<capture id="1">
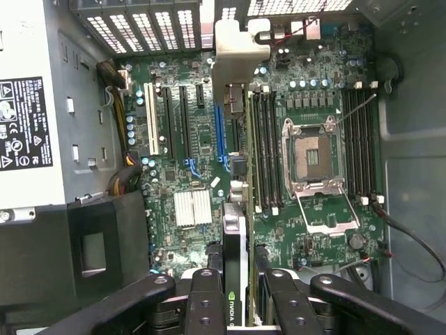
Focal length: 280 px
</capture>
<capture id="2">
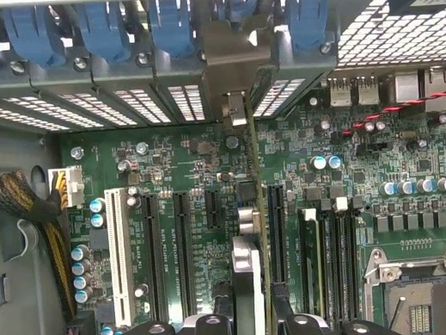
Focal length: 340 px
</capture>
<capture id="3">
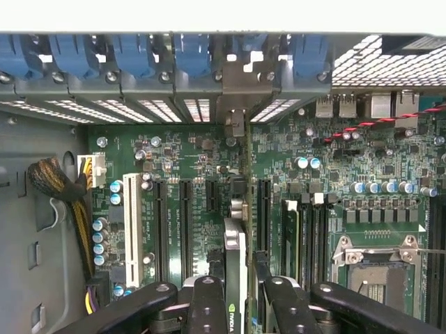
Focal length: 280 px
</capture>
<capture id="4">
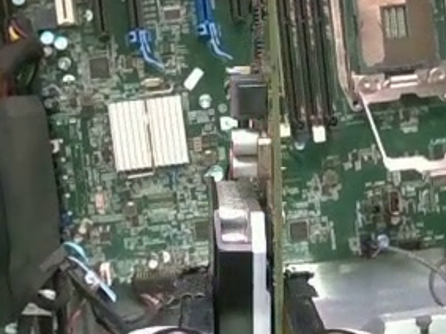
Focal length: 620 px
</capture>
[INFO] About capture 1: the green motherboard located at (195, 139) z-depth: 34.5 cm.
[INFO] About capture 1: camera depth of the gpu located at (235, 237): 13.5 cm.
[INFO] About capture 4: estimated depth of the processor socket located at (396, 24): 37.7 cm.
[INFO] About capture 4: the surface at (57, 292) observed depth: 35.0 cm.
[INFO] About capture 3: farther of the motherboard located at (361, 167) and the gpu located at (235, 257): The motherboard.
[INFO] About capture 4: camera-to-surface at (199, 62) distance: 37.5 cm.
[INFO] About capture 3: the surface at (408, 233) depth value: 22.6 cm.
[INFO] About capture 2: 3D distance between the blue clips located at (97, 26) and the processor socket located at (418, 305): 24.9 cm.
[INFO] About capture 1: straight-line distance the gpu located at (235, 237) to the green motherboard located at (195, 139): 22.5 cm.
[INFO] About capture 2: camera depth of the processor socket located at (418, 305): 22.1 cm.
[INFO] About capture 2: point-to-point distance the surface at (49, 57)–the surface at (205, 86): 5.3 cm.
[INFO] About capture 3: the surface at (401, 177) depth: 22.3 cm.
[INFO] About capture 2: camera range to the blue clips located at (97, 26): 10.0 cm.
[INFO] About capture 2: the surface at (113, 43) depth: 10.3 cm.
